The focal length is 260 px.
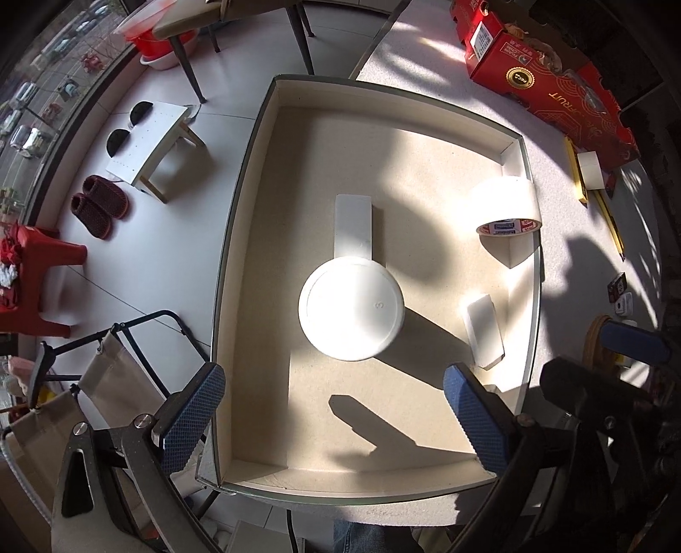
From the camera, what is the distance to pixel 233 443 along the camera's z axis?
0.155 m

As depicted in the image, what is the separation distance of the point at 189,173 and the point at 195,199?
0.108 meters

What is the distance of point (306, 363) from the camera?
162mm

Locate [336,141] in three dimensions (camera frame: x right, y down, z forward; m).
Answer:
(0.002, -0.109, 0.170)

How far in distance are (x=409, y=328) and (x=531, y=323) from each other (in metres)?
0.094

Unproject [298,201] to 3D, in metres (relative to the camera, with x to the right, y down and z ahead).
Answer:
(-0.024, -0.059, 0.167)

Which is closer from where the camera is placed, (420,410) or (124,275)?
(420,410)

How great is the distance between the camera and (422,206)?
17.1 centimetres

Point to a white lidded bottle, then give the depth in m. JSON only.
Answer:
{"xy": [351, 311], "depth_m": 0.095}

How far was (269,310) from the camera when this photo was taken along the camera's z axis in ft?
0.532

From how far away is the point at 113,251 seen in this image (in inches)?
26.51

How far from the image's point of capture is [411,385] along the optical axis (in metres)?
0.166

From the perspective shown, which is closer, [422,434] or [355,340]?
[355,340]

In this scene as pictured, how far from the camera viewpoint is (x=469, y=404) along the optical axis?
82 millimetres

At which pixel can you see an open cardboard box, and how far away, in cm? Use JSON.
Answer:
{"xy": [239, 220], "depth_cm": 14.2}

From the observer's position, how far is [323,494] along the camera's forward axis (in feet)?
0.438

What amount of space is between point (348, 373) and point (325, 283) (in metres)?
0.088

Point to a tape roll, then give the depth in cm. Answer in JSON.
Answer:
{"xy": [508, 206], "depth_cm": 12.9}

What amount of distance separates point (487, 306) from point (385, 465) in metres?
0.139

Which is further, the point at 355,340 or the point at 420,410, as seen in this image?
the point at 420,410
